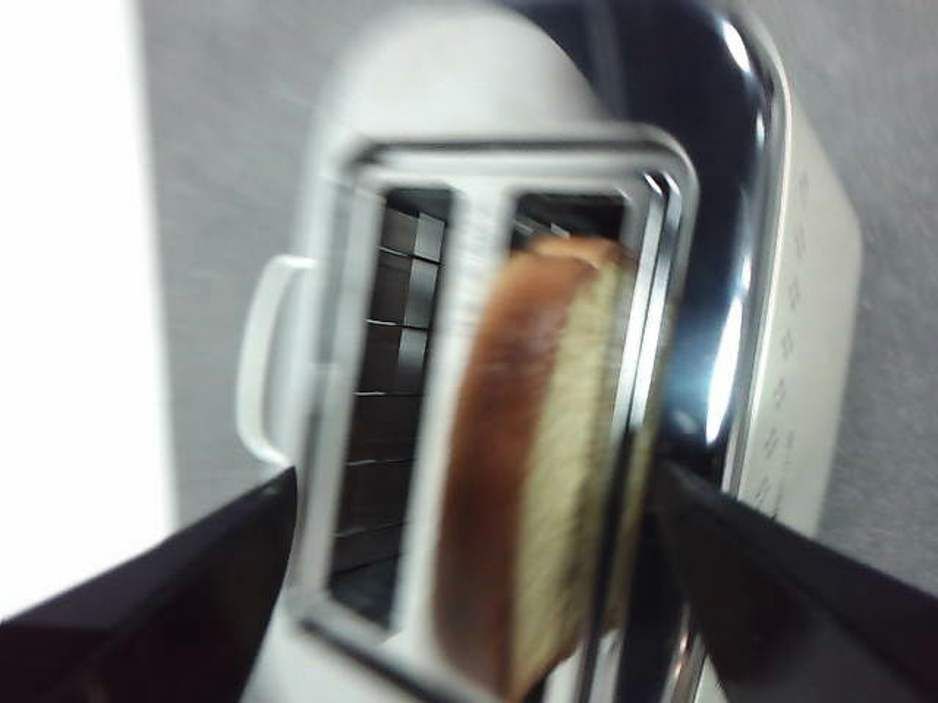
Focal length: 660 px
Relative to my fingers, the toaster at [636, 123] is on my right.
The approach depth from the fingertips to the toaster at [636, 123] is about 6 centimetres.
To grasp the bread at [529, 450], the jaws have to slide right.
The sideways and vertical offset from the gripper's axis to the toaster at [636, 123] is 4 centimetres right and 7 centimetres up.
